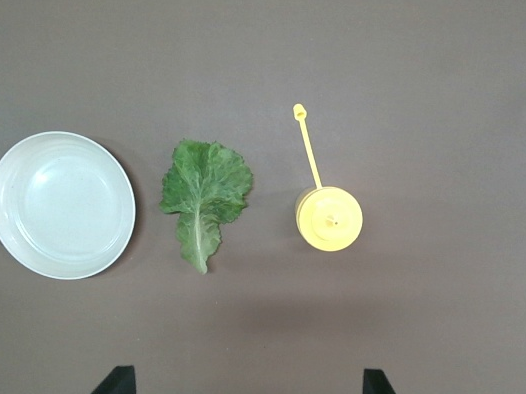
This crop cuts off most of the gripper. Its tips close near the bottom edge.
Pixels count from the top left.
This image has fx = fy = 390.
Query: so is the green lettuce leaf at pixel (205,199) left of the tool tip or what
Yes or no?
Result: yes
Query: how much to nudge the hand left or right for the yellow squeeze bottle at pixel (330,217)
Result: Approximately 6.2 centimeters to the right.
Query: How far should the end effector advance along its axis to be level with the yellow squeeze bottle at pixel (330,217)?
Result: 20.8 centimeters.
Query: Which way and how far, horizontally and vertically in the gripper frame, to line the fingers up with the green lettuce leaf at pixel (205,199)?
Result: It's 8.3 centimeters to the left and 6.9 centimeters up in the gripper's frame.
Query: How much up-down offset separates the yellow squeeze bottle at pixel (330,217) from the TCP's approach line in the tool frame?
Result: A correction of 5.5 centimeters up.
